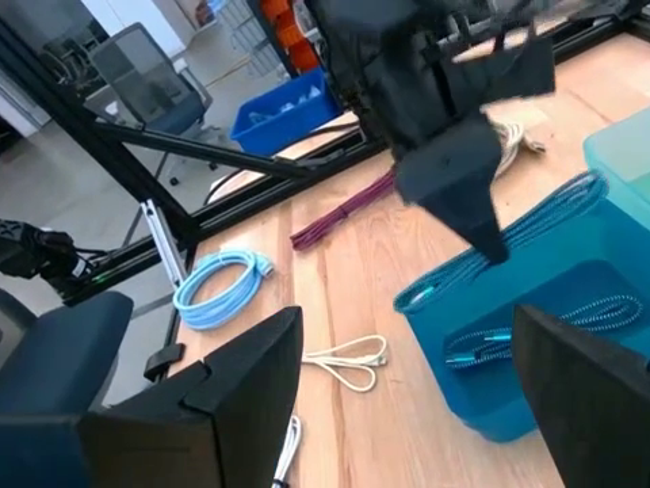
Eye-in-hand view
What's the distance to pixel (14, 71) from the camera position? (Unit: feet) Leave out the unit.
1.9

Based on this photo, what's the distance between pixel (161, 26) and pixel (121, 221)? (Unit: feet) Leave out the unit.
9.3

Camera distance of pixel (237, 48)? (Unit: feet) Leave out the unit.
9.2

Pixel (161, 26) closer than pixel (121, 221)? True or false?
false

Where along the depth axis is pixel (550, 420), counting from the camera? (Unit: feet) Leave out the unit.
0.3

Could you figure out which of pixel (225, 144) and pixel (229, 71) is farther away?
pixel (229, 71)

